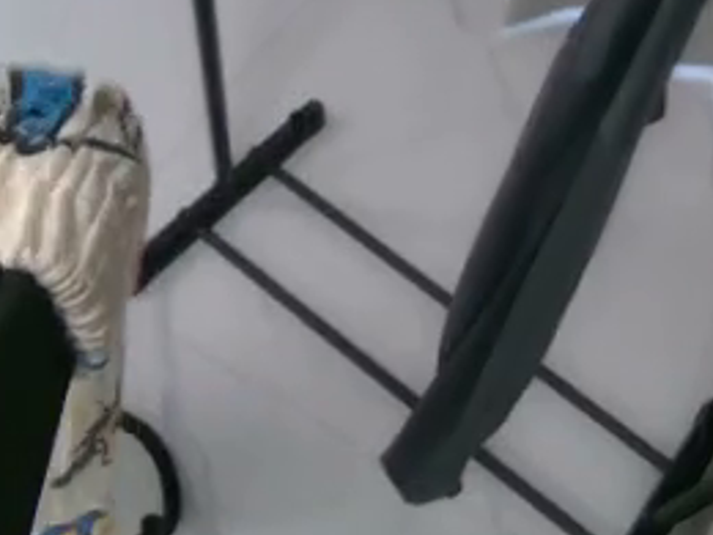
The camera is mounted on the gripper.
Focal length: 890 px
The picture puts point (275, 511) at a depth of 107.9 cm.
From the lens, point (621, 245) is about 127.5 cm away.
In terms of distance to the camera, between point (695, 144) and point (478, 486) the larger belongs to point (695, 144).
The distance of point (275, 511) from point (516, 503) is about 29.1 cm.
